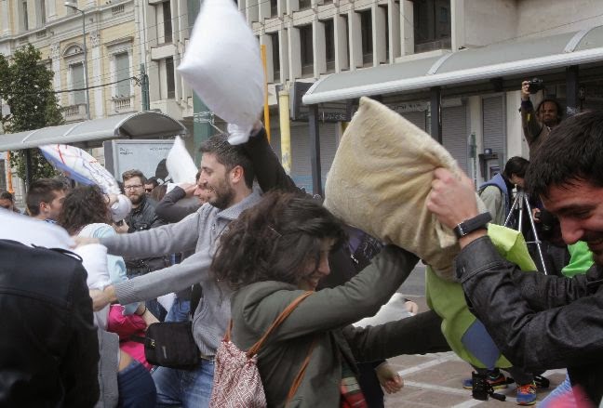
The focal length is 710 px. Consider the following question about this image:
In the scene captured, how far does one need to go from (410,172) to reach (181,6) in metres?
32.9

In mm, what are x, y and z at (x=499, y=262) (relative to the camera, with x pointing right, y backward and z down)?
(412, -1486, 122)

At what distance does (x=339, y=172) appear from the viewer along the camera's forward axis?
1.71 m

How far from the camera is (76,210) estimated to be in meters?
4.05

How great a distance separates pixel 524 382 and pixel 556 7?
19229 millimetres

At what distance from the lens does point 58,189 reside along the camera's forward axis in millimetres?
4871

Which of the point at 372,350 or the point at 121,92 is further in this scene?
the point at 121,92

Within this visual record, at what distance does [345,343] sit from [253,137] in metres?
0.88

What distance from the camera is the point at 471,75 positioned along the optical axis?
7934mm

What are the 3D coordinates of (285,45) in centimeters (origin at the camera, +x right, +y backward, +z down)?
(-67, -2916, -651)

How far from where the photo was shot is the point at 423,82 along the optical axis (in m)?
8.24

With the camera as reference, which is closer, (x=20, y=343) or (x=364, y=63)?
(x=20, y=343)

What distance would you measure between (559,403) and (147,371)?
176cm

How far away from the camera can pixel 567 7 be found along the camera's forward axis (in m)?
21.1

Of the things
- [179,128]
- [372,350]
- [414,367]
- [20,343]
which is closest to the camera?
[20,343]

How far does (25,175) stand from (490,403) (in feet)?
54.1

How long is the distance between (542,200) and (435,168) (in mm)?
241

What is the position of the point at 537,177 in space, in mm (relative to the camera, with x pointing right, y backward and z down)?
(501, -1515, -55)

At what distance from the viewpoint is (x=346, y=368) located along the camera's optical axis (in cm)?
204

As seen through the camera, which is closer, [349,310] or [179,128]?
[349,310]

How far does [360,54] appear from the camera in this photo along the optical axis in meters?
26.8

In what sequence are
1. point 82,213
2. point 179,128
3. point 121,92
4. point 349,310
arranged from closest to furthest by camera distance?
point 349,310 → point 82,213 → point 179,128 → point 121,92

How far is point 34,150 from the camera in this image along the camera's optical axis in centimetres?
1891
